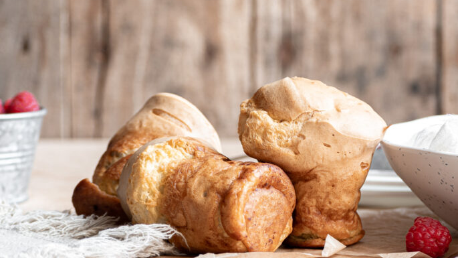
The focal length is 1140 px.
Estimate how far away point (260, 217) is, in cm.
62.4
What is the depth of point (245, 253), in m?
0.613
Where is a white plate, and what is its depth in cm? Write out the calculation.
Location: (386, 191)
Edges: (362, 185), (422, 202)
Span in pixels = sqrt((422 - 362)**2 + (202 - 185)**2) = 62 px
Physical span ~ 4.2 cm
Depth = focal length * physical span / span in pixels = 1140 * 4.2 / 62 = 77.2 cm
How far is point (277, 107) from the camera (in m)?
0.640
